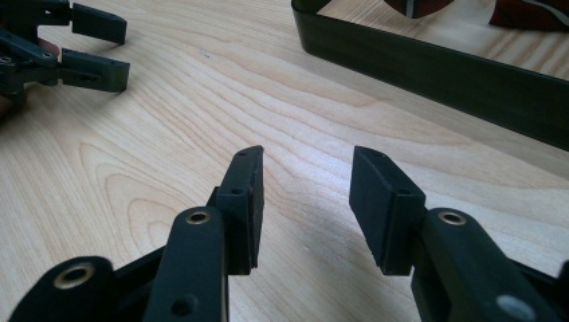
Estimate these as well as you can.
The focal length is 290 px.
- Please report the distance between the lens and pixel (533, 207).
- 11.1cm
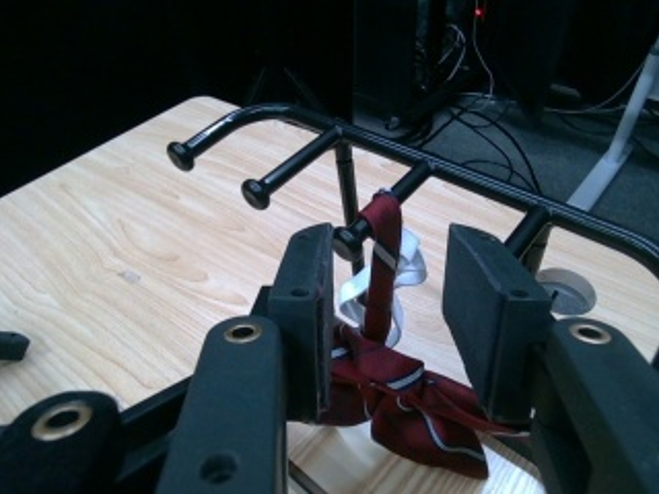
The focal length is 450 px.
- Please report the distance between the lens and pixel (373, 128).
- 171.7cm
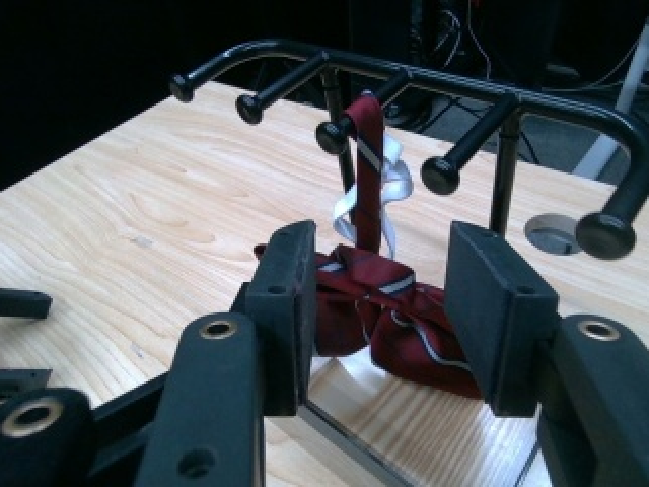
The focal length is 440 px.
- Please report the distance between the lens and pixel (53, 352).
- 34.6cm
